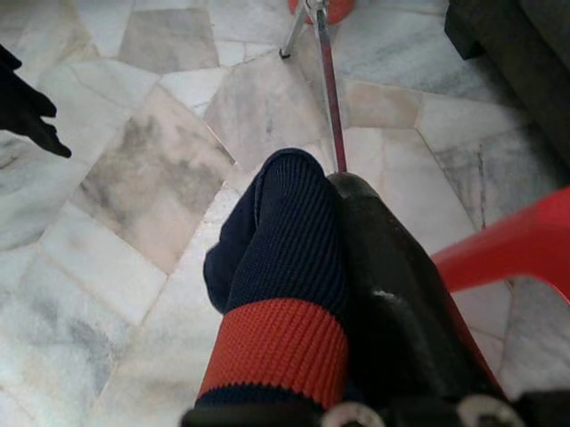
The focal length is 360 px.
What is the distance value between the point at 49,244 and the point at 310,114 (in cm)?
67.5

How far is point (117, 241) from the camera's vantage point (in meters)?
0.783

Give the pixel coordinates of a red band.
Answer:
(278,347)

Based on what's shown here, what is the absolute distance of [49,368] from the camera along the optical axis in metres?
0.692

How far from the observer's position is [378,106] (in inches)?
35.53

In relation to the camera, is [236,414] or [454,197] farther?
[454,197]

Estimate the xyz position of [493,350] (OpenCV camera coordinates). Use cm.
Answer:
(38.9, 26.6, 67.1)

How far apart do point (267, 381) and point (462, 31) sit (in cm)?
107.2

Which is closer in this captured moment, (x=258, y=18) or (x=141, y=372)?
(x=141, y=372)

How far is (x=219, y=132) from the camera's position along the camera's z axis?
2.911 feet

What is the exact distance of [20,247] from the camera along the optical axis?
791mm

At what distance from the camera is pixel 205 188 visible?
0.826 meters

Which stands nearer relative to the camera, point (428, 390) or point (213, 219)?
point (428, 390)

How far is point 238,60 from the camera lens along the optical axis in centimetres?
98.2

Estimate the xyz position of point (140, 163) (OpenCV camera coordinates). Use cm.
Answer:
(-35.4, -11.0, 86.2)

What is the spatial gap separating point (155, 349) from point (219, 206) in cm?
31.8

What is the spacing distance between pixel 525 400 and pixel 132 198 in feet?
2.813

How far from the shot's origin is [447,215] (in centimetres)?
79.0
